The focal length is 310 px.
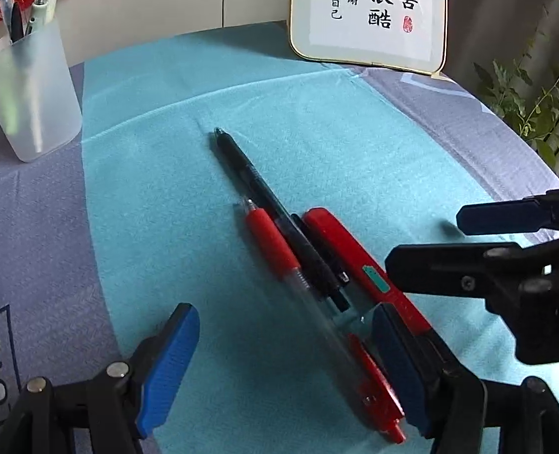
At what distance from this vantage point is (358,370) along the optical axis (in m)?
0.12

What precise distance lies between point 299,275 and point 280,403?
0.187ft

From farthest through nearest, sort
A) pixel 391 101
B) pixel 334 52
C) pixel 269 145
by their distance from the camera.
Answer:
pixel 334 52
pixel 391 101
pixel 269 145

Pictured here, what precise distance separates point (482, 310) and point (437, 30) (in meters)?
0.32

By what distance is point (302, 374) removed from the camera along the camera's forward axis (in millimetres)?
114

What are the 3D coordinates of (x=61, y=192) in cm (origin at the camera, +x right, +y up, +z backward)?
(-14.0, 2.3, -15.9)

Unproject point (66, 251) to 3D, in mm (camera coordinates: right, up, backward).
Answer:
(-115, -13, -136)

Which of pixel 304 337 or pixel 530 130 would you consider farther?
pixel 530 130

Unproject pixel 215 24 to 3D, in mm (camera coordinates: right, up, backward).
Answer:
(-129, 398, -496)

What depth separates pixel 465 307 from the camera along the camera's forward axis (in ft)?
0.44

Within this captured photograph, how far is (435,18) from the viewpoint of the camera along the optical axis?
26.2cm

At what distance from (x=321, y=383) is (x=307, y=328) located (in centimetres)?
2.5

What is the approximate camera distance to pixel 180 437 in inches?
3.69

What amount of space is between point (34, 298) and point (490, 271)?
19.7 centimetres

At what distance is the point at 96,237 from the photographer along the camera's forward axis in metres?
0.14

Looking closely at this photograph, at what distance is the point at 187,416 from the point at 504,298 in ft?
0.38

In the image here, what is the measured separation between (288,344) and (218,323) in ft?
0.10

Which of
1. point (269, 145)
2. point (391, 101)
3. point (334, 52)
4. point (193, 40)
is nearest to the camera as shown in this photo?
point (269, 145)

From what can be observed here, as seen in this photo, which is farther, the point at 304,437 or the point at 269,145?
the point at 269,145

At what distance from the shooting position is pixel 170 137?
192mm

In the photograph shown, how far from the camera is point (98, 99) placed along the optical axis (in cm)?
22.1

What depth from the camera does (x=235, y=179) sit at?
0.569 feet

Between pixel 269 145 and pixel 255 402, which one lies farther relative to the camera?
pixel 269 145
